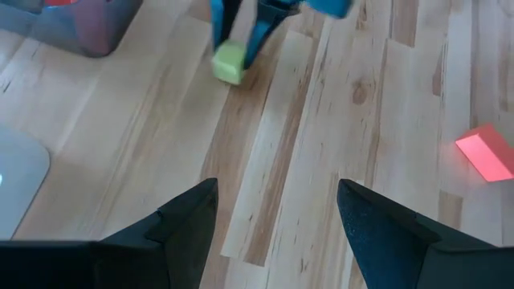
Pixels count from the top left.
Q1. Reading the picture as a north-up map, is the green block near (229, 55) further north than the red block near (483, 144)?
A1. yes

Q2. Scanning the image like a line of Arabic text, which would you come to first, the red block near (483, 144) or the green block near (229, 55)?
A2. the red block

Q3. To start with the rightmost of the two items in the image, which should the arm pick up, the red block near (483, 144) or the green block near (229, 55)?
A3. the red block

